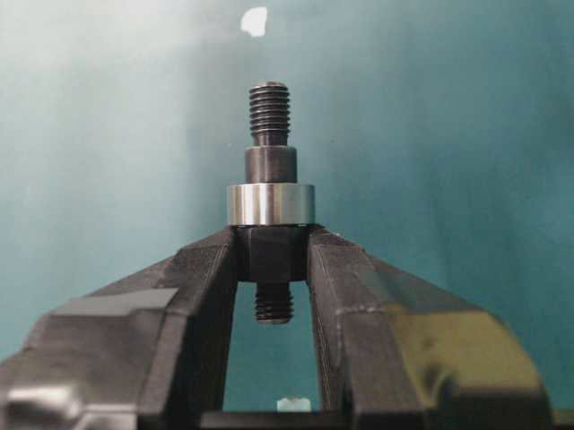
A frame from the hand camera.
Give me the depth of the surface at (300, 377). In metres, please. 0.204
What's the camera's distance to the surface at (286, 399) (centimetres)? 19.9
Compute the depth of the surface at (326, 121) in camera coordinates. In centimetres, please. 23.2
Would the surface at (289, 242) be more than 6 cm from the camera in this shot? Yes
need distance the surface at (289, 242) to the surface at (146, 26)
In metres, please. 0.151
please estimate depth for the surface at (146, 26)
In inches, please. 9.9
